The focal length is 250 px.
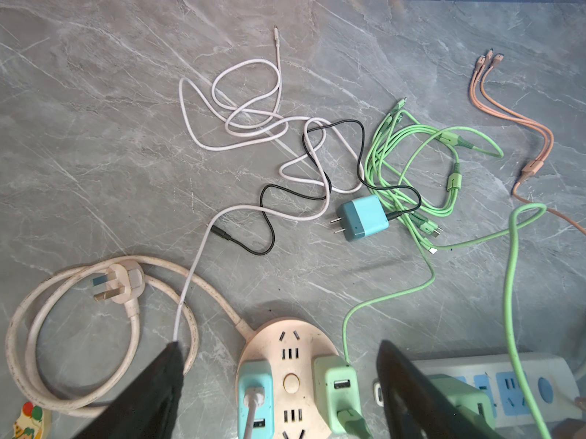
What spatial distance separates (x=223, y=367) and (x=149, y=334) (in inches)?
3.13

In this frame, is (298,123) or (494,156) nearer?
(298,123)

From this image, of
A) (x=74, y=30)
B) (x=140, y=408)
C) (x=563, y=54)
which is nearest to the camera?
(x=140, y=408)

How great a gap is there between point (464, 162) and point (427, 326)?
0.219 metres

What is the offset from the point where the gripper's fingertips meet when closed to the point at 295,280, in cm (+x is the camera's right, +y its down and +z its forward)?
(0.8, 1.4, 18.2)

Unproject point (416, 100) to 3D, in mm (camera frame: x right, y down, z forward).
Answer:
(183, -166, 373)

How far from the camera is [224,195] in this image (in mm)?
289

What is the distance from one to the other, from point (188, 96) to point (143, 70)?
7.2 cm

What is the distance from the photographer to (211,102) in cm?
32.0

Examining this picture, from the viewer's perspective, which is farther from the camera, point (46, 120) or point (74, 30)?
point (74, 30)

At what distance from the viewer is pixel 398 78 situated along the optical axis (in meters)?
0.380

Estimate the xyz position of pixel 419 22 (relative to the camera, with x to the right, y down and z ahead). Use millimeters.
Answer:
(214, -312, 422)

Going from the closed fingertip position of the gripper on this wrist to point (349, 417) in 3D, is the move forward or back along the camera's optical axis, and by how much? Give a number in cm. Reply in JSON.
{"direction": "forward", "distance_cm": 7.5}

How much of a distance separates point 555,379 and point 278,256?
0.983 feet

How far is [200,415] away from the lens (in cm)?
23.0

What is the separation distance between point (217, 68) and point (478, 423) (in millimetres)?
434

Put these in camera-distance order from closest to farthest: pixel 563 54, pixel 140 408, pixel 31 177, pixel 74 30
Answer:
1. pixel 140 408
2. pixel 31 177
3. pixel 74 30
4. pixel 563 54

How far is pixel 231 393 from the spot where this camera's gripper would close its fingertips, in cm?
18.7

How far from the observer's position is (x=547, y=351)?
300mm

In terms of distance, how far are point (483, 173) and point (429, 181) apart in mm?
85

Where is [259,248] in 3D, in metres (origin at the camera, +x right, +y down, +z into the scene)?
(-0.040, 0.031, 0.279)

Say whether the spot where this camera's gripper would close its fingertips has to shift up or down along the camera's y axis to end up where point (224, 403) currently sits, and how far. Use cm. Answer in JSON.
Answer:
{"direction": "down", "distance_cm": 11.5}

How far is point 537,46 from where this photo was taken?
448 millimetres

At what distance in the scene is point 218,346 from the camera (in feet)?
0.810

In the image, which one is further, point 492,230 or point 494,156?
point 494,156

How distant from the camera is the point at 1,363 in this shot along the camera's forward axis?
0.215 metres

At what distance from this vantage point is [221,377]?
240mm
